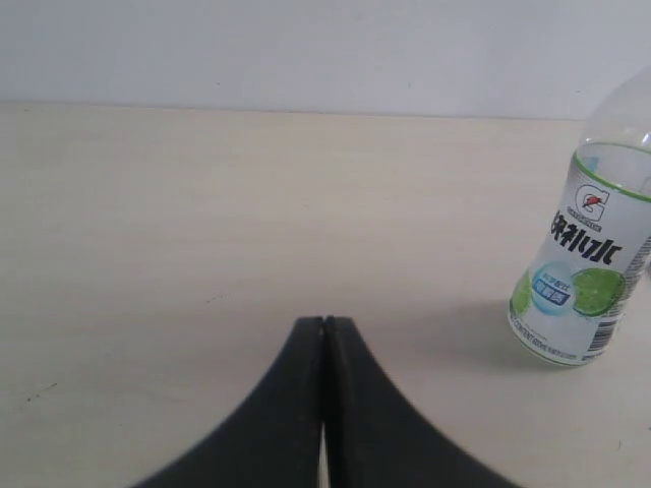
[request] Tell me the distance from the viewpoint to the surface at (271,336). Use cm.
[reply] 34.4
[request] Tell me the distance from the viewpoint to the surface at (160,164). Use cm.
[reply] 52.7
[request] Tell me the distance from the viewpoint to the surface at (427,370). Use cm.
[reply] 32.9
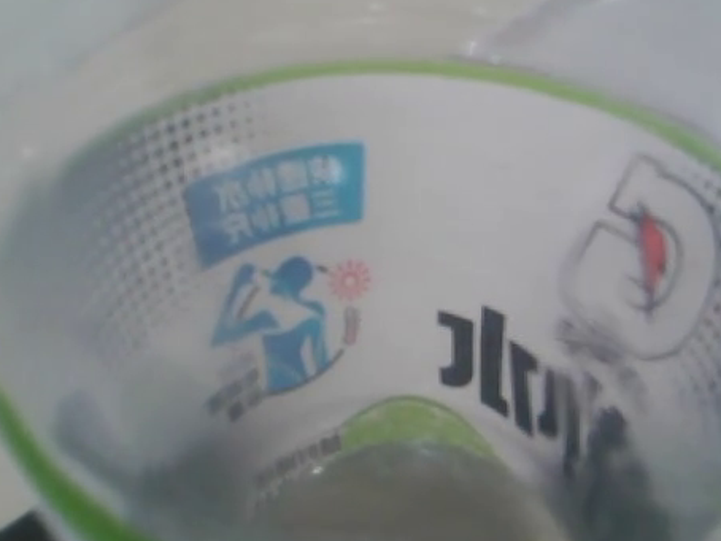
[request] Tell me the distance from the viewpoint to the surface at (702,67). Use cm.
[reply] 31.0
[request] Tell me the distance from the viewpoint to the surface at (669,94). Use cm.
[reply] 30.2
[request] Tell me the distance from the viewpoint to the surface at (7,505). Use cm.
[reply] 23.1
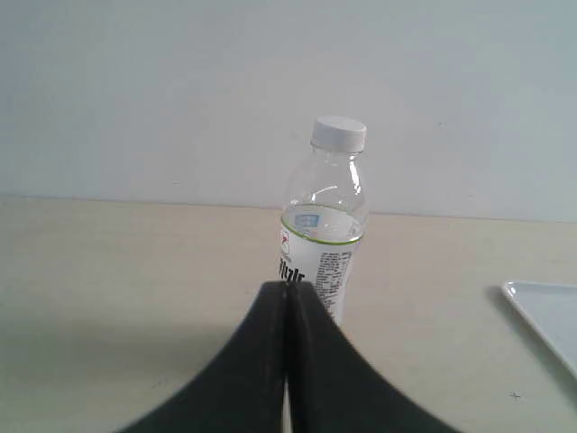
[request] Tell me the distance from the viewpoint to the surface at (34,382). Use cm.
[reply] 35.0
[request] Tell me the distance from the viewpoint to the surface at (80,356). Use cm.
[reply] 38.0
[request] Tell me the distance from the viewpoint to the surface at (358,33). Use cm.
[reply] 59.8
